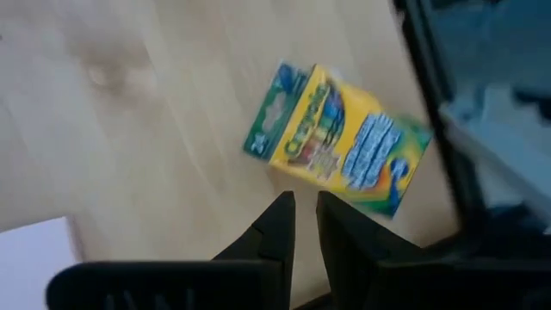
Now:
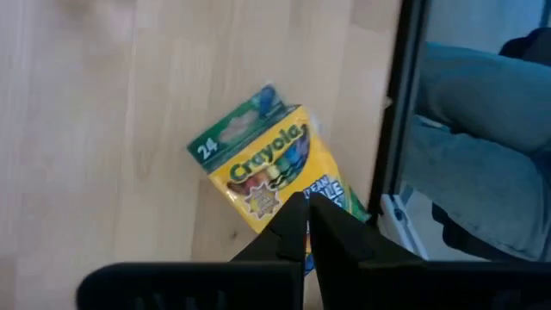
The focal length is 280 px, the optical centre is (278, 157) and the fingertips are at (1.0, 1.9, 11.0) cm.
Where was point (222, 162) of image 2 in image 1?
[275, 146]
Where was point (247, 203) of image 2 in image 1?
[311, 170]
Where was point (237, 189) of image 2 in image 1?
[298, 162]
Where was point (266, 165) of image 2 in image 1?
[312, 131]
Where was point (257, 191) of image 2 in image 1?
[315, 157]
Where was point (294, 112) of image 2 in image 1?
[313, 74]
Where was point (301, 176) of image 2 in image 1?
[347, 126]
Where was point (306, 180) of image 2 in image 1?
[352, 128]
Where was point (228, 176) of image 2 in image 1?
[285, 155]
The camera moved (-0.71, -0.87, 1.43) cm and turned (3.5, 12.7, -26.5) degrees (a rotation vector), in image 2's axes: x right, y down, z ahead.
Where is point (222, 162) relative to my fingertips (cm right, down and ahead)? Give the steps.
Match in image 1: (275, 146)
Lens distortion: small
With the camera's turn undone = (275, 146) rotated by (-3.5, -12.7, 26.5) degrees = (215, 148)
Disparity in y = 148 - 162 = -14 px
Pixels from centre = 148 - 157 = -9 px
Depth = (focal length × move down - pixels from centre × move ahead) / disparity = (280 × (-0.87) - (-9) × 1.43) / (-14) = (-243.6 - (-12.87)) / (-14) = -230.73 / (-14) = 16.5 cm
Right of the camera = (x - centre x) × depth / focal length = (222 - 278) × 16.5 / 280 = -3.3 cm
Down from the camera = (y - centre y) × depth / focal length = (162 - 157) × 16.5 / 280 = 0.3 cm
Offset = (right, down, depth) - fingertips = (-3.3, 0.3, 16.5) - (1.0, 1.9, 11.0) = (-4.3, -1.6, 5.5) cm
If I closed now, would that point be between the fingertips? no
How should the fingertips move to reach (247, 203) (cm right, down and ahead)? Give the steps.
Match in image 1: (311, 170)
Lens distortion: small
With the camera's turn undone = (311, 170) rotated by (-3.5, -12.7, 26.5) degrees = (238, 186)
Disparity in y = 186 - 203 = -17 px
Pixels from centre = 186 - 157 = 29 px
Depth = (focal length × move down - pixels from centre × move ahead) / disparity = (280 × (-0.87) - 29 × 1.43) / (-17) = (-243.6 - 41.47) / (-17) = -285.07 / (-17) = 16.8 cm
Right of the camera = (x - centre x) × depth / focal length = (247 - 278) × 16.8 / 280 = -1.9 cm
Down from the camera = (y - centre y) × depth / focal length = (203 - 157) × 16.8 / 280 = 2.8 cm
Offset = (right, down, depth) - fingertips = (-1.9, 2.8, 16.8) - (1.0, 1.9, 11.0) = (-2.9, 0.9, 5.8) cm
If I closed now, would that point be between the fingertips? no
